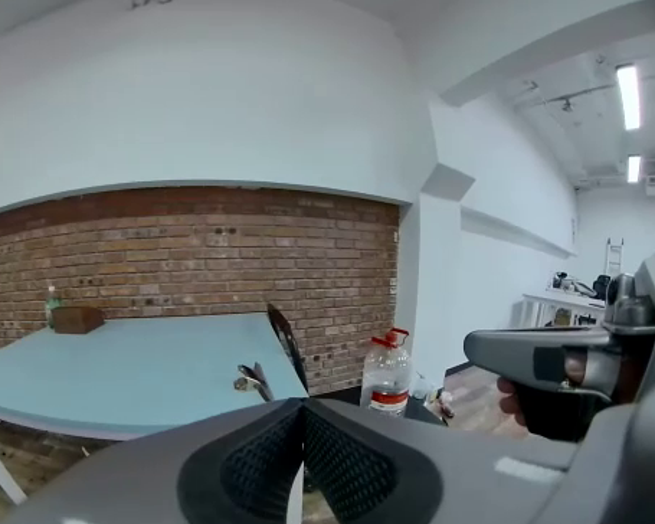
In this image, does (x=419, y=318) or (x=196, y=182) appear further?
(x=419, y=318)

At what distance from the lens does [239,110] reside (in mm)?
670

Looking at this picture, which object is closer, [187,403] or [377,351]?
[187,403]

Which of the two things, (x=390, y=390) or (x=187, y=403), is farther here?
(x=390, y=390)

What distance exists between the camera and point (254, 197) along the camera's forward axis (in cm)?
80.2

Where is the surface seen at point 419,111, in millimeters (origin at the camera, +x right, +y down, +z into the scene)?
(433, -701, 898)

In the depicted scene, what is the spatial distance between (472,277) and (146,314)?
1.89m

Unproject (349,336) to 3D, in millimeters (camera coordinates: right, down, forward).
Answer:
(108, 351, 992)

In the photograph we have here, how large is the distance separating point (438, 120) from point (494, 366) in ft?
3.67

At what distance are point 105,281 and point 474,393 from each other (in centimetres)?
200.9

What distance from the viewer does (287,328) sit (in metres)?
0.50

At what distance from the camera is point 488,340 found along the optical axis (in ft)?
0.35

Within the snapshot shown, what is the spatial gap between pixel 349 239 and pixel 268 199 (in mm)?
388

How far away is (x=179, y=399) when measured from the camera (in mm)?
248

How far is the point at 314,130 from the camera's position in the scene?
791mm

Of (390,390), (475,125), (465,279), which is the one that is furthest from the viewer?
(465,279)

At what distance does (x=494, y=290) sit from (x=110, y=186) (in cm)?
239.7

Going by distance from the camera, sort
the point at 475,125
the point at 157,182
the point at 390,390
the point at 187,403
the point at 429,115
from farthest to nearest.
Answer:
the point at 475,125 > the point at 429,115 > the point at 390,390 > the point at 157,182 > the point at 187,403

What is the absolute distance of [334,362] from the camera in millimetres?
965

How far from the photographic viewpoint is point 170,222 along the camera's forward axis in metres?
0.67

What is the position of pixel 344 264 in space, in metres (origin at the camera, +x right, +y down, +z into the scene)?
(0.077, 0.009, 0.971)

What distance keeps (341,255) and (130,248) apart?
853 mm

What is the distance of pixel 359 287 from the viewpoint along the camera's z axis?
1006 mm
